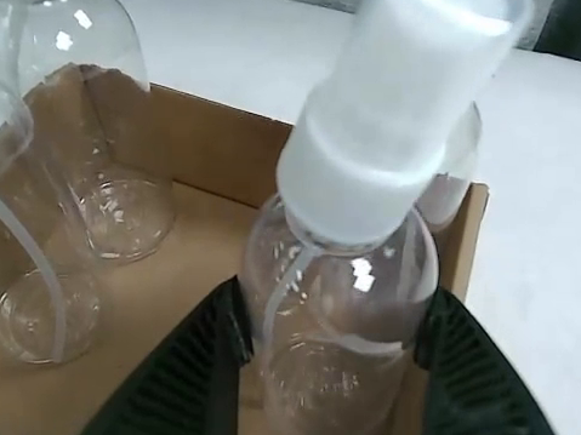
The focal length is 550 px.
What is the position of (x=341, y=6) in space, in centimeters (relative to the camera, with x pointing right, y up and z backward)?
(2.8, 11.6, -30.4)

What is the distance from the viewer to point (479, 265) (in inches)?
8.28

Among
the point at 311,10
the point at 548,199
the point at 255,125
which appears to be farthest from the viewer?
the point at 311,10

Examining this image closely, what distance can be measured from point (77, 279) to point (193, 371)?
0.104m

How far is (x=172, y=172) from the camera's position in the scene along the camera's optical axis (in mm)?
216

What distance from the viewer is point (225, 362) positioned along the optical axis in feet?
0.367

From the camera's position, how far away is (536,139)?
0.826 feet

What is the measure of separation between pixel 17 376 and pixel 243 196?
96 mm

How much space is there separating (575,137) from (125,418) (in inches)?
9.53

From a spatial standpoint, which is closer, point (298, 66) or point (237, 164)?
point (237, 164)

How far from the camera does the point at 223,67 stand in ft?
0.888

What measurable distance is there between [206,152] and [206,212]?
0.025 m

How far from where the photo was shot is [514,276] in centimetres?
20.8

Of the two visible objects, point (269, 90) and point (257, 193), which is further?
point (269, 90)

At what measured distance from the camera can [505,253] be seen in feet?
0.703

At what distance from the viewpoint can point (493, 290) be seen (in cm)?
20.4

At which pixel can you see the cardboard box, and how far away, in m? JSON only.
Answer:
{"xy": [198, 141], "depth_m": 0.200}

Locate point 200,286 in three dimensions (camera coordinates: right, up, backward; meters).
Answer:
(-0.032, -0.025, -0.197)
